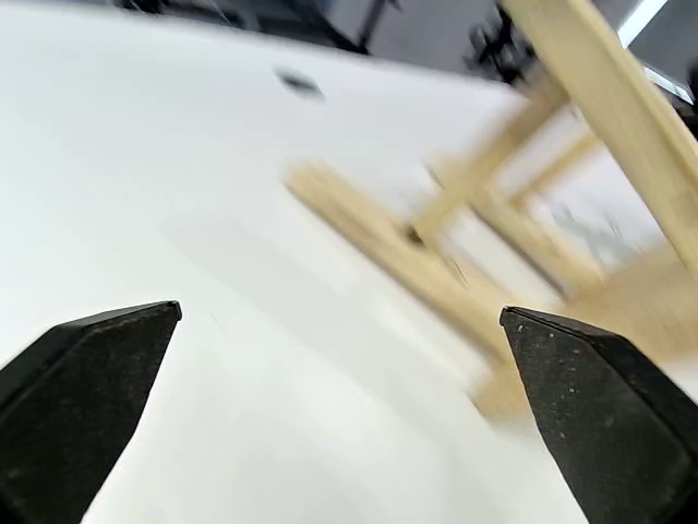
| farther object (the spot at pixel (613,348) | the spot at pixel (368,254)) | spot at pixel (368,254) |
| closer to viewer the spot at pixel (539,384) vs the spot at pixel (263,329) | spot at pixel (539,384) |
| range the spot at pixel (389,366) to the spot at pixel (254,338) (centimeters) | 7.9 |
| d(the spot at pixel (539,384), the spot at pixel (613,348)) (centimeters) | 2.1 |
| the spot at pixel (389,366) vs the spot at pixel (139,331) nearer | spot at pixel (139,331) |
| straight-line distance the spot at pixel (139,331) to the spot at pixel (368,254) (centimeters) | 19.4 |
